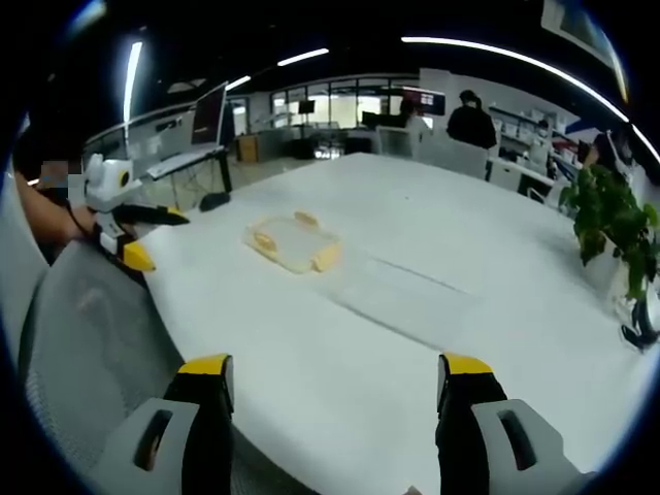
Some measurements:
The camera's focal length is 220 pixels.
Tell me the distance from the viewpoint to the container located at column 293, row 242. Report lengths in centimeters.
38.1 cm
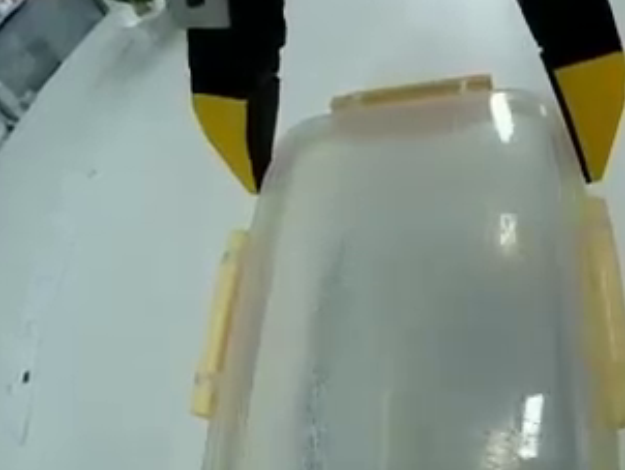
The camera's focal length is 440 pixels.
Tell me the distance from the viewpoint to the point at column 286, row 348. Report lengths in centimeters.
13.4 cm
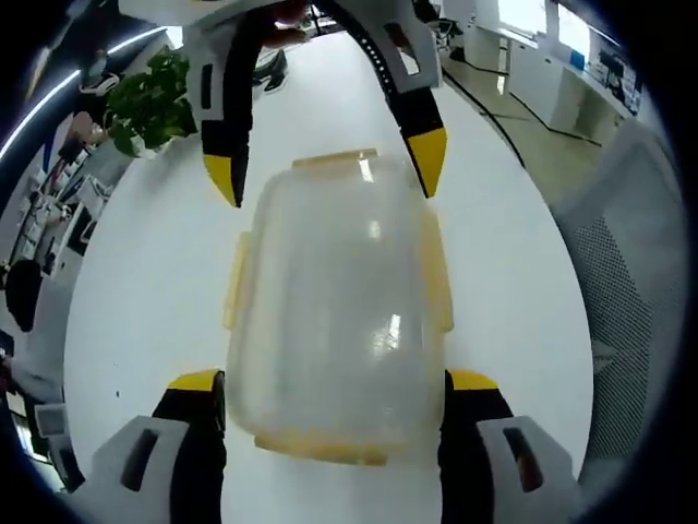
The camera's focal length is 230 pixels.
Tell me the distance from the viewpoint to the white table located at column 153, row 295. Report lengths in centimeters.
24.5 cm
